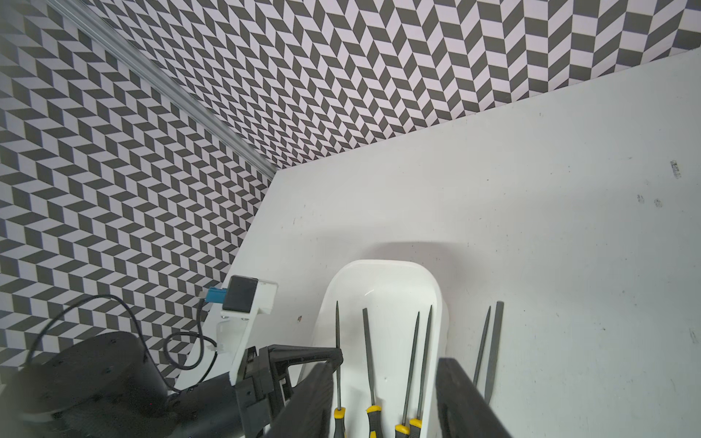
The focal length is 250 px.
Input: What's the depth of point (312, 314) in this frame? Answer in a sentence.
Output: From the lens, point (312, 314) is about 15.7 in away.
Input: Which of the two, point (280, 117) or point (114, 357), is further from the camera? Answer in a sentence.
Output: Comparing point (280, 117) with point (114, 357), the object at greater depth is point (280, 117).
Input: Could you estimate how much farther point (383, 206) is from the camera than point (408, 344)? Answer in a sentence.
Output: The depth of point (383, 206) exceeds that of point (408, 344) by 5.1 in.
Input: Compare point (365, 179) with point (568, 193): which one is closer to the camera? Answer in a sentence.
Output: In this photo, of point (365, 179) and point (568, 193), the one closer to the camera is point (568, 193).
